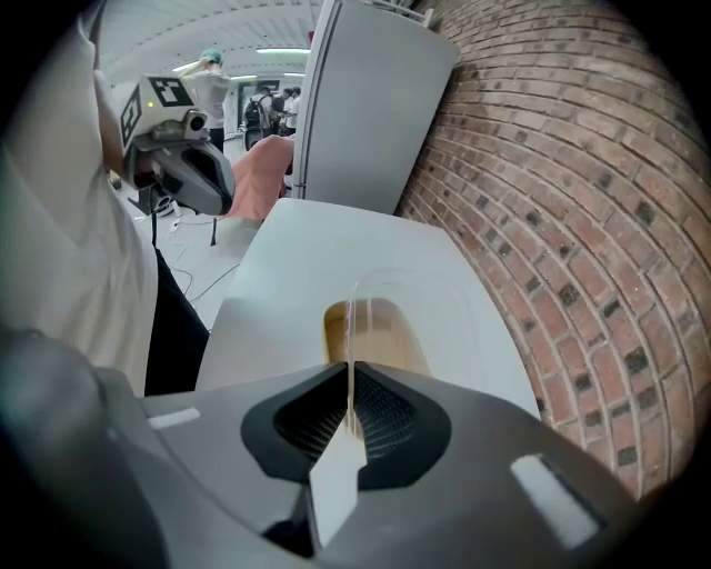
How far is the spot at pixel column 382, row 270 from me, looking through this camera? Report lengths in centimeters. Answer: 35.7 cm
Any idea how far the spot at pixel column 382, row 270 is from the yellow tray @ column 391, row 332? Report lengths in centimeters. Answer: 14.9 cm
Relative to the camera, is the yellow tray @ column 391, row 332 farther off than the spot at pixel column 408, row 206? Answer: no
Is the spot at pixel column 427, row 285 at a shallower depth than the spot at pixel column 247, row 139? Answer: yes
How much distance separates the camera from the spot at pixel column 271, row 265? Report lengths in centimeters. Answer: 29.8 cm
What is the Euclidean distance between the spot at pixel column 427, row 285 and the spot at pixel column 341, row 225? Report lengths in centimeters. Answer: 26.7 cm
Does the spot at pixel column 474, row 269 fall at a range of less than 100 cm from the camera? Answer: yes
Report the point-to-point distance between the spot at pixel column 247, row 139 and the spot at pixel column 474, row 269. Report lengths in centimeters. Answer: 255.3 cm
